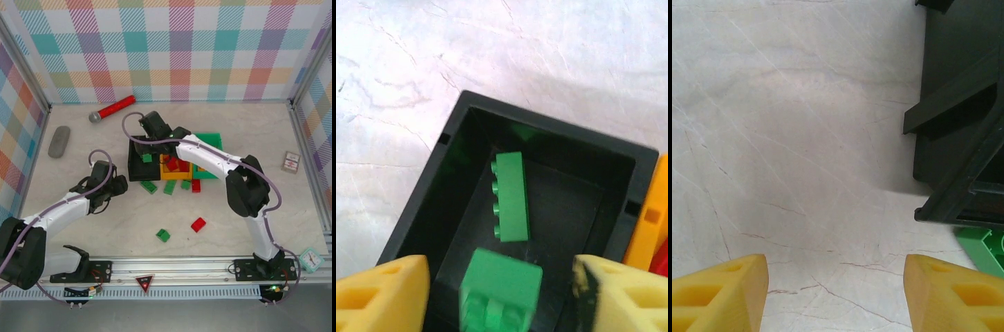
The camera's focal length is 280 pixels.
* **range to the spot at pixel x=369, y=267:** 9.4 inches
* **range to the spot at pixel x=391, y=208:** 9.8 inches
* **range to the spot at pixel x=553, y=220:** 8.7 inches
* **range to the spot at pixel x=377, y=202:** 9.9 inches
* **range to the spot at pixel x=545, y=280:** 8.2 inches
